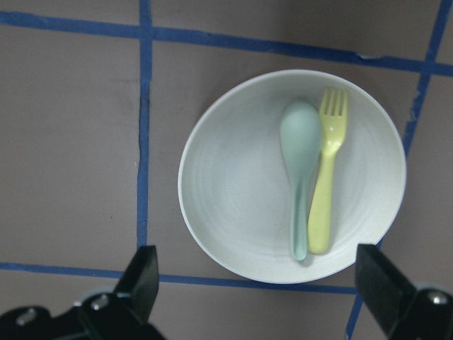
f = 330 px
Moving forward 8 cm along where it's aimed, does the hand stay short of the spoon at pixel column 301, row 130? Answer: Yes
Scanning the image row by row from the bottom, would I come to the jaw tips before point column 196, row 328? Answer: No.
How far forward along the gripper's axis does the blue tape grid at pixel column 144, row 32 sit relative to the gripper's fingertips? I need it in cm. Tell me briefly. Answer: Looks like 12.9 cm.
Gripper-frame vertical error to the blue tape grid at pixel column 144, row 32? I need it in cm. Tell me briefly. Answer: 12.3 cm up.
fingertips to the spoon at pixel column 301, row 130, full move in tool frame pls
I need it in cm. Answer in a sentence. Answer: The gripper should go 4.4 cm right, 4.5 cm up and 13.4 cm forward.
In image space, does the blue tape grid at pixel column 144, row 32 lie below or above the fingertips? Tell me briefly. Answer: The blue tape grid at pixel column 144, row 32 appears above the fingertips in the 2D image.
